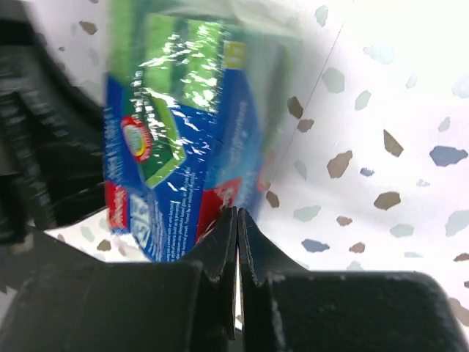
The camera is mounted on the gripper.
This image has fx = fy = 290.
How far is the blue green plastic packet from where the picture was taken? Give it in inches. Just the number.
4.6

